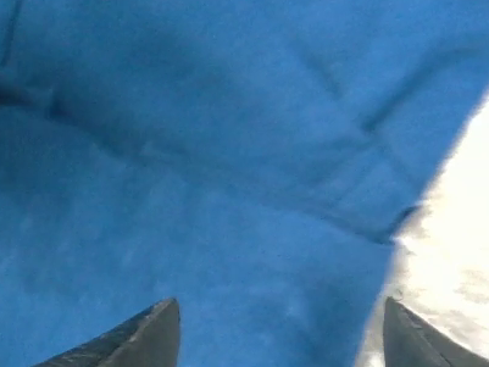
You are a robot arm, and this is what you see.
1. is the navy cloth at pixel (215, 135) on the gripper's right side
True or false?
false
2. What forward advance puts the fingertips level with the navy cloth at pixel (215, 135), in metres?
About 0.091 m.
